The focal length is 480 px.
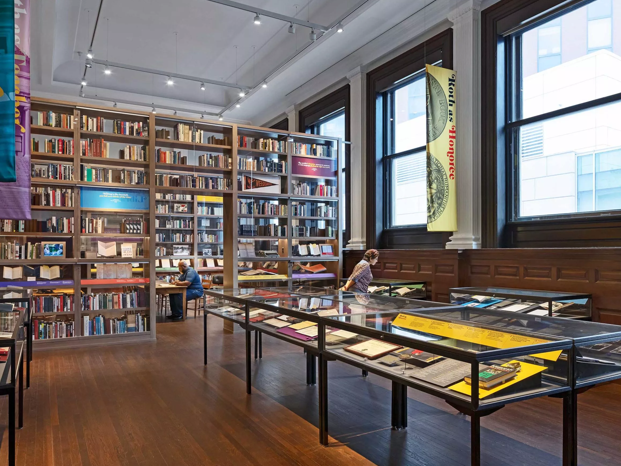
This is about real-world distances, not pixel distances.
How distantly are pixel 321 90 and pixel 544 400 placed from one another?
8.10 metres

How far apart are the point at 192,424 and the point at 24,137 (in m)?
3.05

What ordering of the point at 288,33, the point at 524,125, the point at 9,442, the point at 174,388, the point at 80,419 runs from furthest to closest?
the point at 288,33
the point at 524,125
the point at 174,388
the point at 80,419
the point at 9,442

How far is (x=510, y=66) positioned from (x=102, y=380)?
21.5 ft

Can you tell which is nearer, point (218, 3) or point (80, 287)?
point (80, 287)

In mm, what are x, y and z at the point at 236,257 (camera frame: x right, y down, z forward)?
(-1225, 403, 8014)

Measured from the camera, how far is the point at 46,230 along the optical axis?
6.74 m

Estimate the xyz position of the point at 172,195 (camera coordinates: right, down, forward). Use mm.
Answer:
(-3442, -944, 12007)

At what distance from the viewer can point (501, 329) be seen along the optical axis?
8.53 ft

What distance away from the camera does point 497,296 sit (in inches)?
212

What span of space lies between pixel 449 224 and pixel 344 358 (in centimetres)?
416

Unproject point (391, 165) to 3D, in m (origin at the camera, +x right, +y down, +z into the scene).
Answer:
(1.54, -1.28, 9.12)

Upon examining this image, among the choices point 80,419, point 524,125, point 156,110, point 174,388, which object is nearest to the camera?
point 80,419

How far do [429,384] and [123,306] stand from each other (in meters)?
5.84

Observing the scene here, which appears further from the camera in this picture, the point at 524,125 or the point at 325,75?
the point at 325,75

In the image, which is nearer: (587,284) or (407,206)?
(587,284)

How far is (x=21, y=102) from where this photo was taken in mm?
4472

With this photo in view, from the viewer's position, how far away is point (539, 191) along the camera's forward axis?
634 centimetres

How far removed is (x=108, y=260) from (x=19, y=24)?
11.7ft

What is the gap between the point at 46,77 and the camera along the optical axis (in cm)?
1031

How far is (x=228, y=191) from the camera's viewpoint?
8002 mm

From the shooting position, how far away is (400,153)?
8.75 meters

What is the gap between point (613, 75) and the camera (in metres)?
5.45
